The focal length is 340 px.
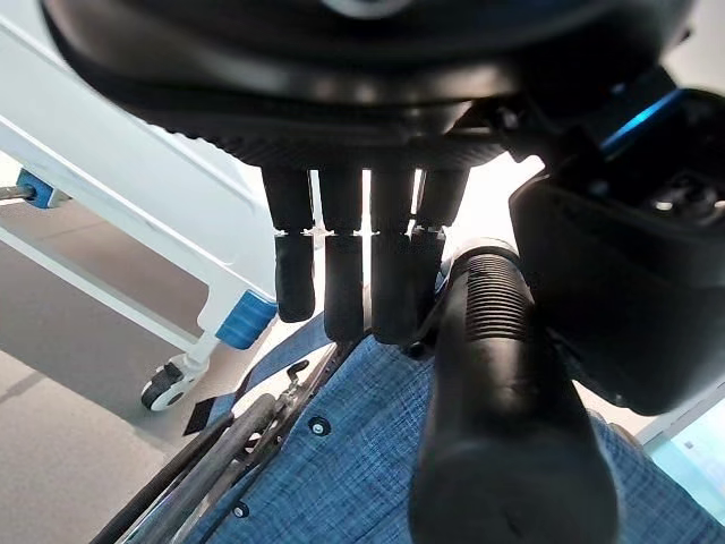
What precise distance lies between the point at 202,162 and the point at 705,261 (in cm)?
52.4

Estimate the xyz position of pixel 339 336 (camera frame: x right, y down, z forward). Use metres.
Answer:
(-0.014, 0.018, 0.119)

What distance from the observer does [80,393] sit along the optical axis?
0.672 meters

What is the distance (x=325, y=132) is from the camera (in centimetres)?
6.5

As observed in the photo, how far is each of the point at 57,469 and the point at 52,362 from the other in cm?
22.0

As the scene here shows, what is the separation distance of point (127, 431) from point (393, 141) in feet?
2.781

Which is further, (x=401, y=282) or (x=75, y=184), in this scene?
(x=75, y=184)

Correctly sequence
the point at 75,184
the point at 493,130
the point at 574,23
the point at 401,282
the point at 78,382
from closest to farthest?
1. the point at 574,23
2. the point at 493,130
3. the point at 401,282
4. the point at 75,184
5. the point at 78,382

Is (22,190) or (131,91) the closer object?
(131,91)

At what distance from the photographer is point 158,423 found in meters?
0.725

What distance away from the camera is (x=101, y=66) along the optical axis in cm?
5.1

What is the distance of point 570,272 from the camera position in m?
0.067

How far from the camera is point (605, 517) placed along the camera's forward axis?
0.046 metres

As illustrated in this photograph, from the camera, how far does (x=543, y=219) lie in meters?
0.069

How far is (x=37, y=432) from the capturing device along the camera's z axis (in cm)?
58.7

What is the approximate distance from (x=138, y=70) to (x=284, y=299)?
74 mm

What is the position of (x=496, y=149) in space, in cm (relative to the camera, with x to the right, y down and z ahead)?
(2.5, -2.9, 7.4)

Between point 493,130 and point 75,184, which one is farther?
point 75,184

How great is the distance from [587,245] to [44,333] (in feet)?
3.197

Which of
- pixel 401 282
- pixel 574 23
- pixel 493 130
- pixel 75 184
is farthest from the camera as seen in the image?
pixel 75 184

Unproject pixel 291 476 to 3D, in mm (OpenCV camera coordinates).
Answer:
(-44, 97, 175)

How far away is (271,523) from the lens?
175 millimetres

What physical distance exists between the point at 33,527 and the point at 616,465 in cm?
76.4
